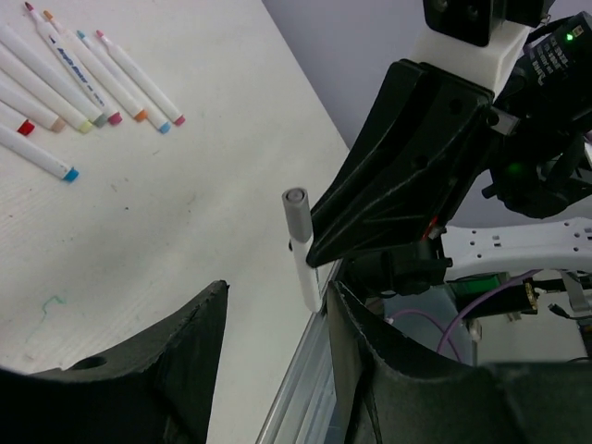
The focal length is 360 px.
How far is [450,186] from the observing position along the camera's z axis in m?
0.217

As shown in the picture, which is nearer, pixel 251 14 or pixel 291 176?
pixel 291 176

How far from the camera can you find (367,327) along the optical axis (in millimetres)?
93

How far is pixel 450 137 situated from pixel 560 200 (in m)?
0.166

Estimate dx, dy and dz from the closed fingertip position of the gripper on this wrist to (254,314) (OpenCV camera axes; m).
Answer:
(-0.044, 0.075, 0.254)

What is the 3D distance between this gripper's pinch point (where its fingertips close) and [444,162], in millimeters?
116

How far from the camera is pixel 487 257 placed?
455 mm

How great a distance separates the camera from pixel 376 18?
614mm

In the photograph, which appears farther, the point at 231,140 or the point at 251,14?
the point at 251,14

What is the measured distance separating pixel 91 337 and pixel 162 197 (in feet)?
0.460

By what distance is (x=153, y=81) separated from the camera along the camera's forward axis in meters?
0.381

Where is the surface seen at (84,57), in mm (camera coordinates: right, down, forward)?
(-195, -150, 320)

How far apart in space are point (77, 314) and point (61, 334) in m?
0.016

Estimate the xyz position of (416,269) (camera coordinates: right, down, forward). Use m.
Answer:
(0.150, 0.059, 0.470)

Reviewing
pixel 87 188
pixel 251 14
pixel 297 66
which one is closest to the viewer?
pixel 87 188

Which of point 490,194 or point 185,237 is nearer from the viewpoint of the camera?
point 490,194

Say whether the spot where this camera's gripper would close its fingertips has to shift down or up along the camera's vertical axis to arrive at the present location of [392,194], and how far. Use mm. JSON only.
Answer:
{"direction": "up", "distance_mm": 41}

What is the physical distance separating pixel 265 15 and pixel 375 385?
67.4 cm

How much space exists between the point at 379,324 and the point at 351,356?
14 millimetres

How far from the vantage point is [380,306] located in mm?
622

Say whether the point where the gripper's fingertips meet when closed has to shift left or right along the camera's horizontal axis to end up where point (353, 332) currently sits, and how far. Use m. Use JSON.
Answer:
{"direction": "right", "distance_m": 0.021}

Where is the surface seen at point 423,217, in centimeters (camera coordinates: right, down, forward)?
(7.5, -0.4, 22.3)

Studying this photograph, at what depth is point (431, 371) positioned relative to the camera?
0.203 ft

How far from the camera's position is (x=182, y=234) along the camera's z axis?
356 millimetres

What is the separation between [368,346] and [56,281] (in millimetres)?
263

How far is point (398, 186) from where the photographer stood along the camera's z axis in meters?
0.197

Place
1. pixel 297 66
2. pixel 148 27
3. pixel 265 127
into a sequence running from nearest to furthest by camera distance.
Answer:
1. pixel 148 27
2. pixel 265 127
3. pixel 297 66
